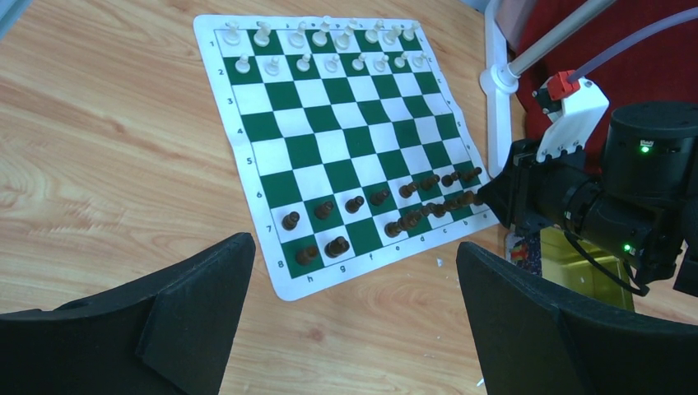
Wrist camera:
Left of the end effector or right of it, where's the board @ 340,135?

left

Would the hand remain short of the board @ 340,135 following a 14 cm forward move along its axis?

yep

